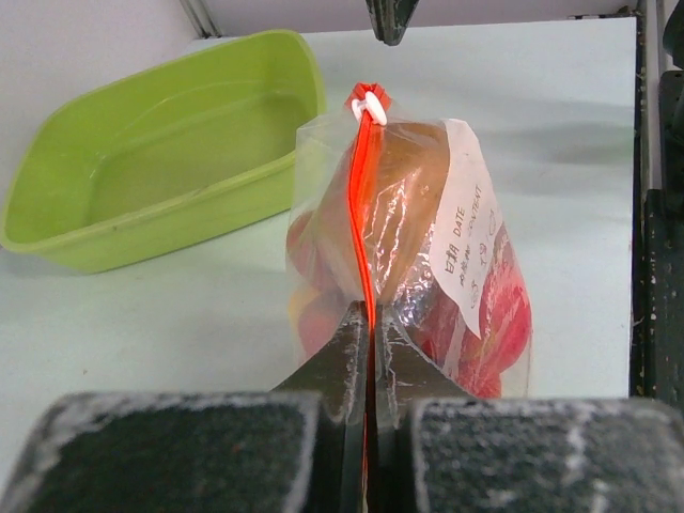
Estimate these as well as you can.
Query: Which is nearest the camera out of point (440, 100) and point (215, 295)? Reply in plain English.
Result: Between point (215, 295) and point (440, 100), the nearer to the camera turns out to be point (215, 295).
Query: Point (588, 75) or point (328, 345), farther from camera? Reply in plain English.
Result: Between point (328, 345) and point (588, 75), the one that lies farther from the camera is point (588, 75).
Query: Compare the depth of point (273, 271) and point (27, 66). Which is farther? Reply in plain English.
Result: Out of point (273, 271) and point (27, 66), the one further from the camera is point (27, 66).
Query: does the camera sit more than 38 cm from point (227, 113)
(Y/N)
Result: Y
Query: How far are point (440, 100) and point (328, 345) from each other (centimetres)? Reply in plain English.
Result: A string stretched from point (440, 100) to point (328, 345) would measure 49.8 cm.
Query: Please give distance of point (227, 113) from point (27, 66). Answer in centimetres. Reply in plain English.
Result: Point (227, 113) and point (27, 66) are 25.3 cm apart.
